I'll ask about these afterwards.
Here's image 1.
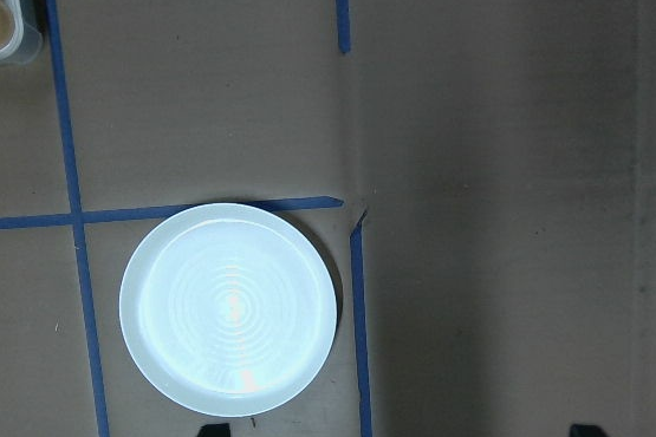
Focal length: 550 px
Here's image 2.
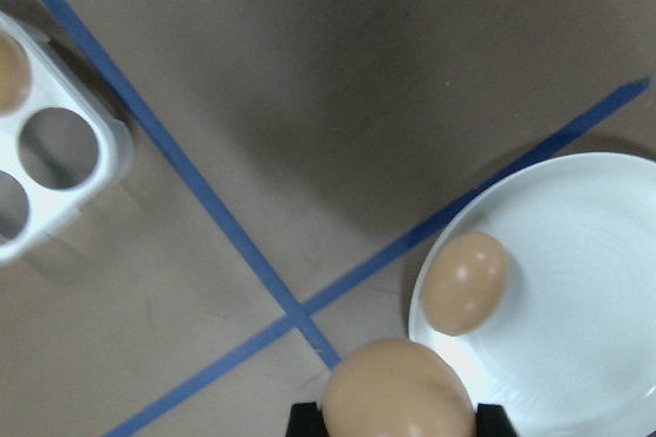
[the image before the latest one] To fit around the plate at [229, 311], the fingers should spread 19 cm.
